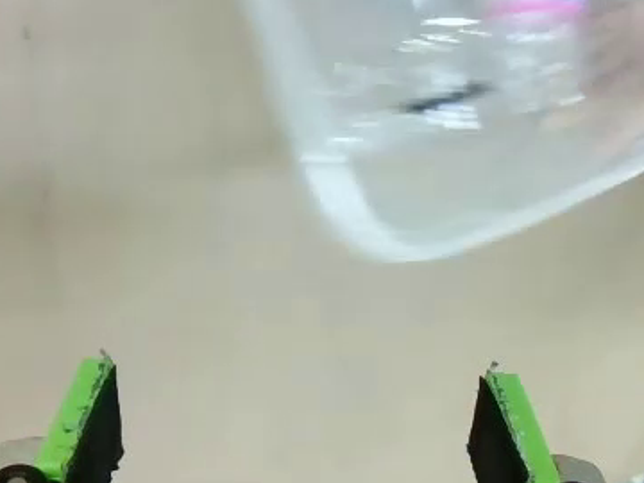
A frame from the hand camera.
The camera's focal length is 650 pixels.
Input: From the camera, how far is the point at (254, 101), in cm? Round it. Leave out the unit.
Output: 39
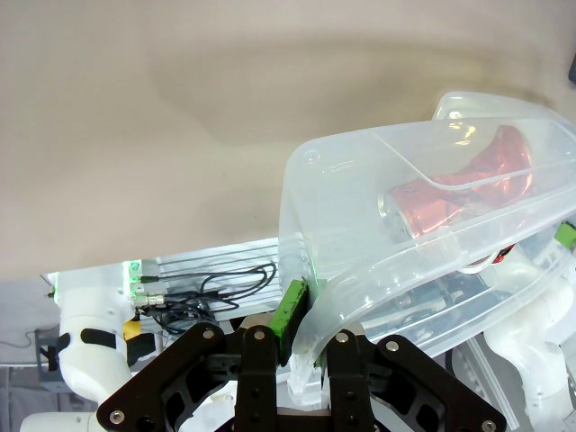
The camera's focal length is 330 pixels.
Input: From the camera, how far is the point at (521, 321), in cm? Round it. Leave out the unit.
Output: 52
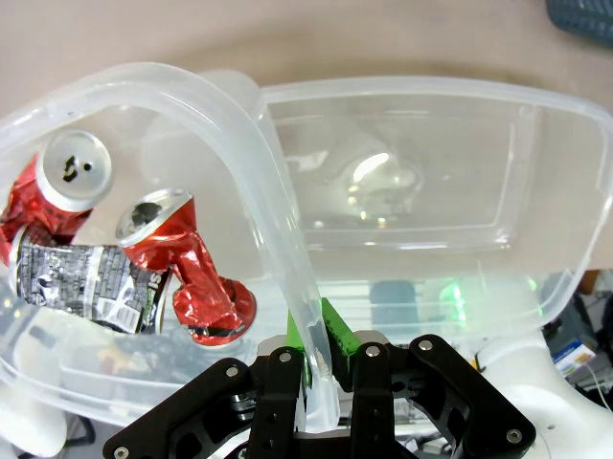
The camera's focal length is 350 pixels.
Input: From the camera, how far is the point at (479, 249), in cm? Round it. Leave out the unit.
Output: 34
